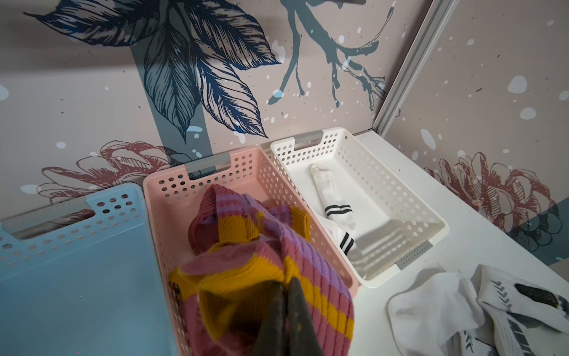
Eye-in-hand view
depth gap the spot at pixel (505, 38) vs the spot at pixel (459, 298) (centimeters):
9
the spot at pixel (53, 280) vs the spot at pixel (471, 255) closest:
spot at pixel (53, 280)
lens-to-pink basket near (276, 191) distance (centimeters):
39
lens-to-spot at pixel (82, 47) distance (centimeters):
25
estimated depth of the spot at pixel (112, 263) (centimeters):
30
